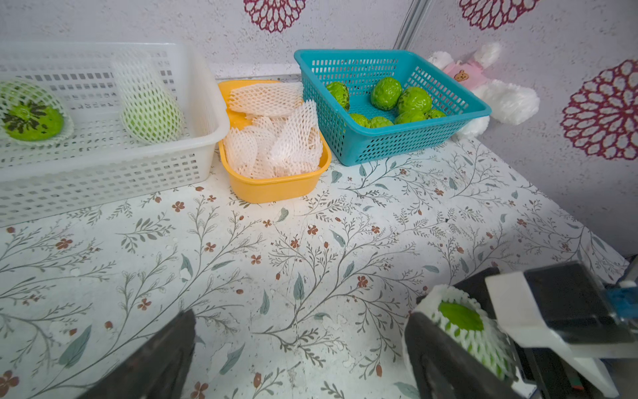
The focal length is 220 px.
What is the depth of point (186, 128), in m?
0.408
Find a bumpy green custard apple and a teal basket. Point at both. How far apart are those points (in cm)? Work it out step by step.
Bumpy green custard apple: pixel (386, 92), depth ~ 53.8 cm
Teal basket: pixel (357, 68), depth ~ 53.8 cm
Gap across the image ~ 8.8 cm
Depth gap = 53.8 - 53.8 = 0.0 cm
Distance = sqrt(gap across the image**2 + depth gap**2) = sqrt(8.8**2 + 0.0**2) = 8.8 cm
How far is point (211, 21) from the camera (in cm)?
48.4
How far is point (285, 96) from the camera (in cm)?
39.7
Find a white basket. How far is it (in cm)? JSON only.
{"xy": [54, 180], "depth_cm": 22.7}
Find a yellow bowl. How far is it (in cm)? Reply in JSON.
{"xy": [256, 190], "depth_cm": 30.6}
